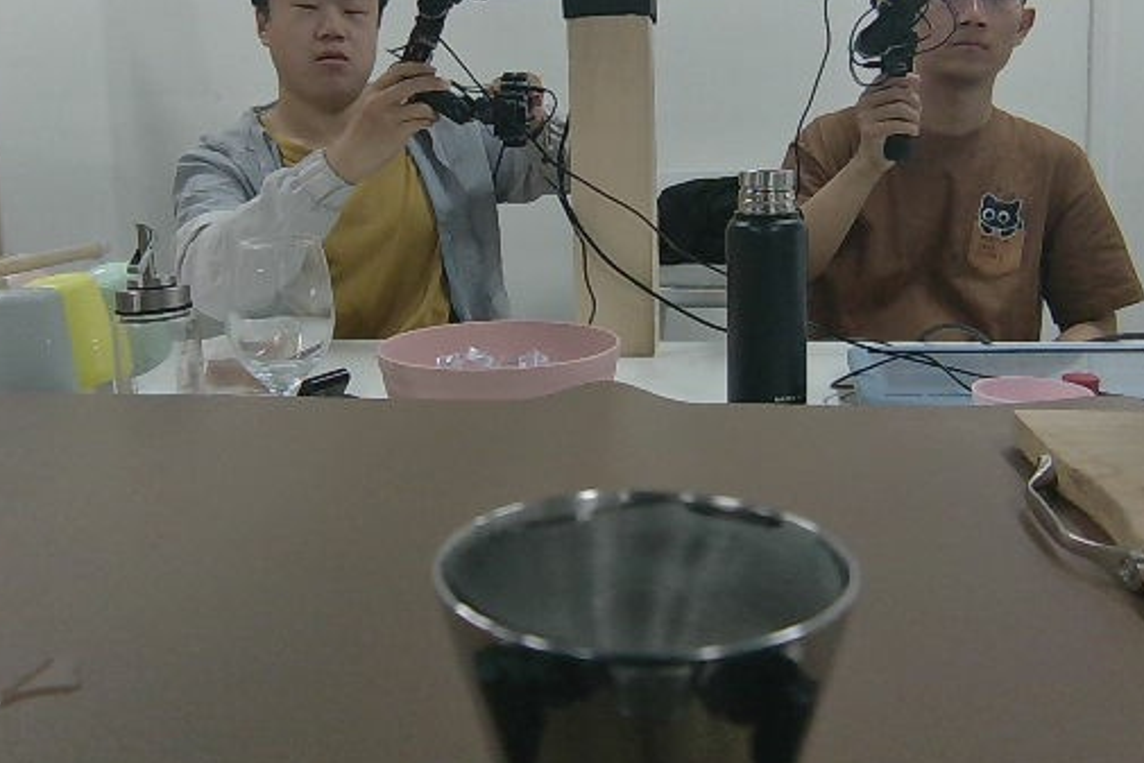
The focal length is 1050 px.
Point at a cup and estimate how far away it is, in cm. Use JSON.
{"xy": [646, 632], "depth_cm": 15.7}
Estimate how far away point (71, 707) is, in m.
0.31
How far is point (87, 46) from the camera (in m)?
2.65
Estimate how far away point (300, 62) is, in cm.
146.6
